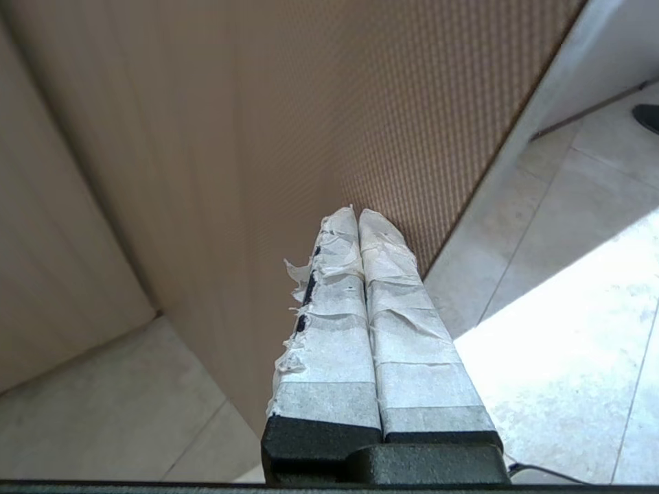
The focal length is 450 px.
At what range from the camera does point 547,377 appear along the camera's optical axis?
91.1 centimetres

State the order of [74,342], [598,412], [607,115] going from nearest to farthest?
[74,342]
[598,412]
[607,115]

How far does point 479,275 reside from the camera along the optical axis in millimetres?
1033

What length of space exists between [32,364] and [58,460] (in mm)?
171

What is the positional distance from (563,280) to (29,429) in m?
1.141

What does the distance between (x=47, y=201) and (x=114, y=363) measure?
43.7cm

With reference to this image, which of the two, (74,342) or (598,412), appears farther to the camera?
(598,412)

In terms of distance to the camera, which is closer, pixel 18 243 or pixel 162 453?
pixel 18 243

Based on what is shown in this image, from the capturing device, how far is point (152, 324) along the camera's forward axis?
89.0 centimetres

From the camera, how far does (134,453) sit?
76.0cm

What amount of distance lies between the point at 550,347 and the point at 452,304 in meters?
0.220

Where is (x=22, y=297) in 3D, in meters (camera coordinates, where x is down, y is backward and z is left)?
(0.071, -0.607, 0.431)

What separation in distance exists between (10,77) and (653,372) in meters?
1.191

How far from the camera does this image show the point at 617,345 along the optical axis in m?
0.962

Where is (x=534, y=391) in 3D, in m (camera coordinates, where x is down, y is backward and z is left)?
(0.290, -0.892, -0.411)

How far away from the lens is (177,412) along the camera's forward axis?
2.642 ft

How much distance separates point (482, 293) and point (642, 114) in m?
0.889

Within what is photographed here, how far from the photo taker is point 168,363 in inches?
33.52

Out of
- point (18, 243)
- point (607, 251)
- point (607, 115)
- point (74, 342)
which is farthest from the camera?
point (607, 115)

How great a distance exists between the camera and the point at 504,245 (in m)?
1.086

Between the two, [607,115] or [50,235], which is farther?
[607,115]

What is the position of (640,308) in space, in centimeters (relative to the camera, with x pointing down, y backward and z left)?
(14.1, -102.0, -71.0)

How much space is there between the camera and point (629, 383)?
918 millimetres
